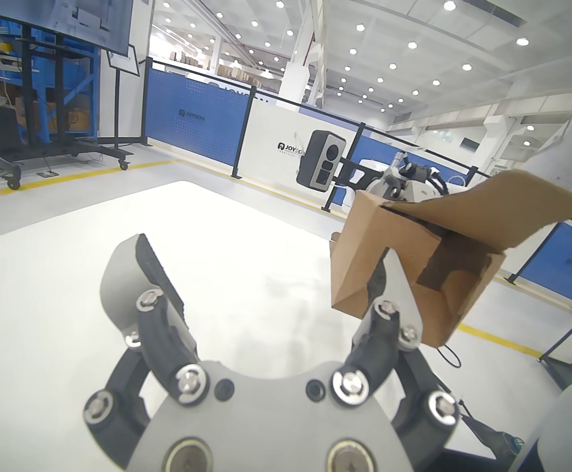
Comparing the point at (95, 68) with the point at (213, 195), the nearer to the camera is the point at (213, 195).
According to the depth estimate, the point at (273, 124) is 2.74 m from the camera.
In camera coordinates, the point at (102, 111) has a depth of 2.38 m.
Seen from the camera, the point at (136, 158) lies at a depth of 2.57 m.
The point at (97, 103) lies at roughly 2.23 m from the camera.
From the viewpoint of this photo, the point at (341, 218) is 3.05 m away.
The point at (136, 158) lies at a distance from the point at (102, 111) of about 0.64 m.
